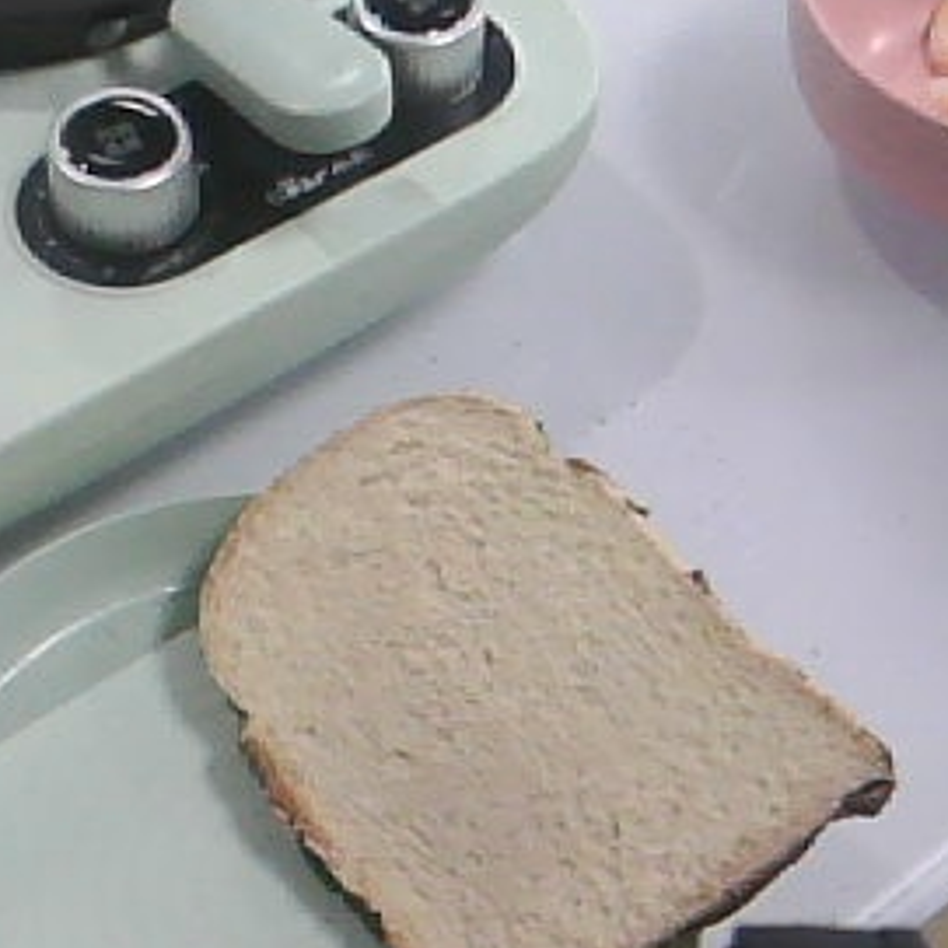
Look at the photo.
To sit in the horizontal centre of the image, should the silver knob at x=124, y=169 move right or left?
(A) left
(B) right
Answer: B
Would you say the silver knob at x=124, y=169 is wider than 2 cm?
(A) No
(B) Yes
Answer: B
